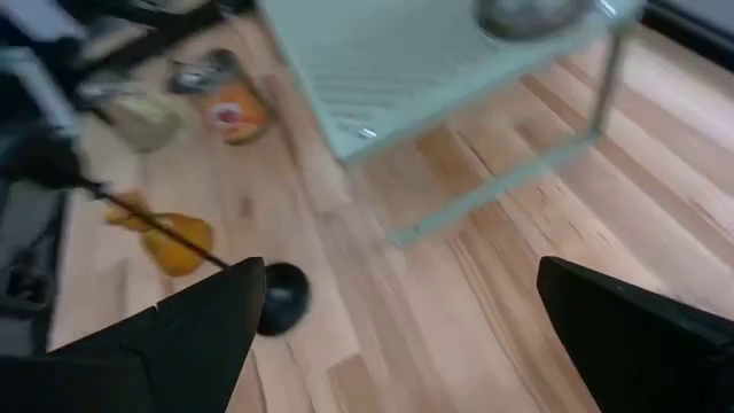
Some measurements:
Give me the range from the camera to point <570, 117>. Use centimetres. 36.2 cm
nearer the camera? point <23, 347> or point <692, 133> point <692, 133>
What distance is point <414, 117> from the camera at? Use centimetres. 23.2 cm
